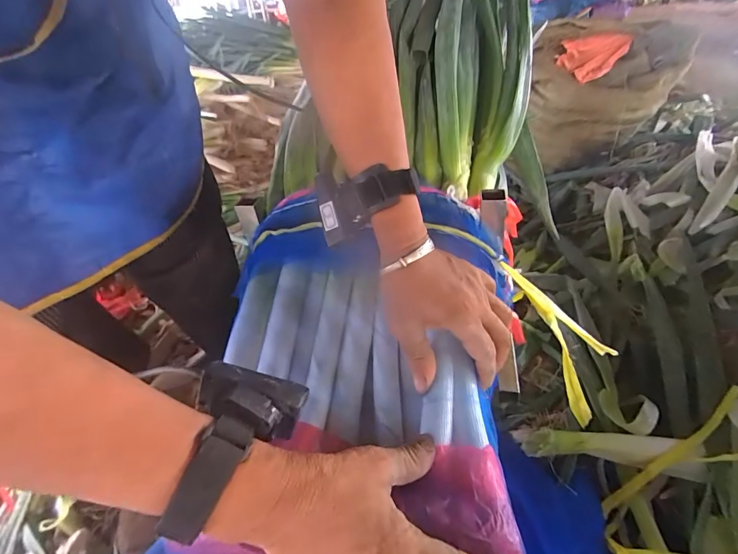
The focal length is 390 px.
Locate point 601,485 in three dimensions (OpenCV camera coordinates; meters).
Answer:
(0.308, 0.275, 0.509)

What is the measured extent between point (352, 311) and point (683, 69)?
117.1 centimetres

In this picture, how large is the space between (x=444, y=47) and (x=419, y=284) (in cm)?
33.8

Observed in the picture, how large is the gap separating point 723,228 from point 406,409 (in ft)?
2.800

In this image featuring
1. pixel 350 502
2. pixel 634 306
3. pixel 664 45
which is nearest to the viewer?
pixel 350 502

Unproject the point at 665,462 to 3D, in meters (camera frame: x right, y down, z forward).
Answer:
(0.384, 0.239, 0.493)

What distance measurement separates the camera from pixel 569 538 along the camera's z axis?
0.431m

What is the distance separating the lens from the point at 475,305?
32.1cm

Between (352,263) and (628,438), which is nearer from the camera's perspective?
(352,263)

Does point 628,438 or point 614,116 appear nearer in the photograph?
point 628,438

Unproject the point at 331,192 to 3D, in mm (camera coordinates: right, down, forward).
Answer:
(-33, -77, 349)

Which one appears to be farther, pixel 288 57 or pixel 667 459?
pixel 288 57

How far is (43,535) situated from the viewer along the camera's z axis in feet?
1.861

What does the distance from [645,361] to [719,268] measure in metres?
0.285

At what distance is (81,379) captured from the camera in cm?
21.0

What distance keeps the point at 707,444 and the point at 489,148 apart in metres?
0.496

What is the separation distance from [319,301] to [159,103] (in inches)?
10.59

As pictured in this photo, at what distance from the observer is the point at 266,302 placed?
0.398m

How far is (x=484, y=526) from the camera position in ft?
0.844

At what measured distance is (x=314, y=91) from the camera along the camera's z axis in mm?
323

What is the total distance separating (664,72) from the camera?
95.7 cm

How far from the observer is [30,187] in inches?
15.06

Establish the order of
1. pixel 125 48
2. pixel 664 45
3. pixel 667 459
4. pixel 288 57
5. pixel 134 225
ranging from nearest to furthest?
pixel 125 48 < pixel 134 225 < pixel 667 459 < pixel 664 45 < pixel 288 57
